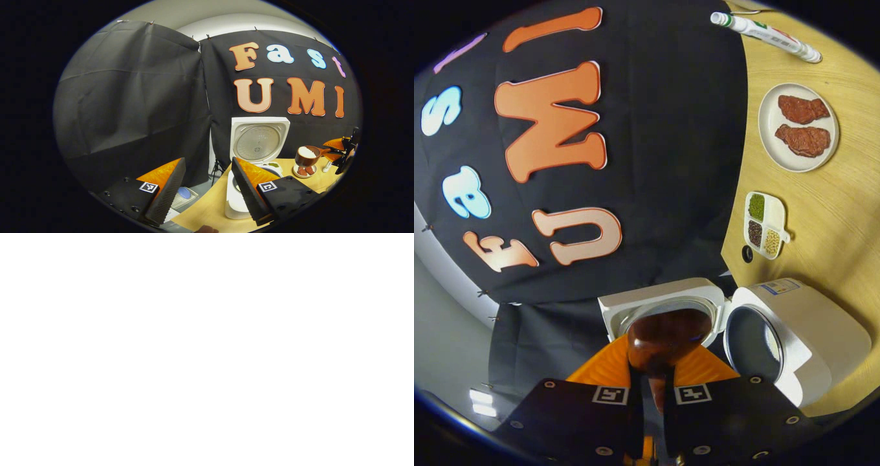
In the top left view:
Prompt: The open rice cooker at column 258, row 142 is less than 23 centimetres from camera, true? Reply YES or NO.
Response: NO

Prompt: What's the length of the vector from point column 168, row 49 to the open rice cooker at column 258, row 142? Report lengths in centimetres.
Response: The distance is about 89.1 centimetres.

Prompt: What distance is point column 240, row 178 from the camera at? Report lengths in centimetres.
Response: Estimated at 9.6 centimetres.

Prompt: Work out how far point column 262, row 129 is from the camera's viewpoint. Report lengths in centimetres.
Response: 34.0 centimetres from the camera.

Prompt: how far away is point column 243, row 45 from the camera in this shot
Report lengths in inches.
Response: Roughly 27.1 inches from the viewpoint.

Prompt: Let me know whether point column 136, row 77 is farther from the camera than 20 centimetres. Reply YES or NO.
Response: YES

